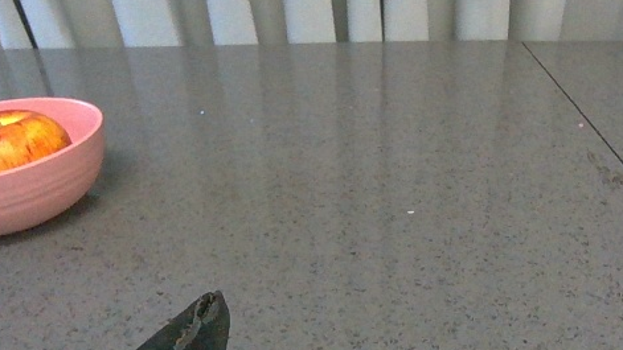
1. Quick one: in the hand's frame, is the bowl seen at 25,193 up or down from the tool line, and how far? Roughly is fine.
8 cm down.
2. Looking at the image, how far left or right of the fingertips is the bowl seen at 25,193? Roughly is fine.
21 cm left.
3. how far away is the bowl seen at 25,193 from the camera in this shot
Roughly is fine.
~29 cm.
